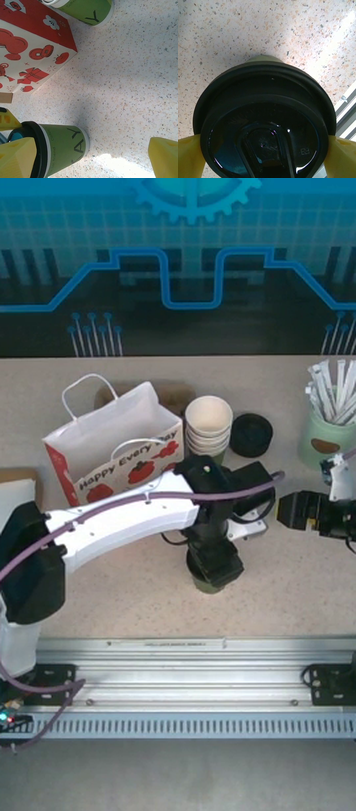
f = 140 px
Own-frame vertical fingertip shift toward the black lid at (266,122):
Up
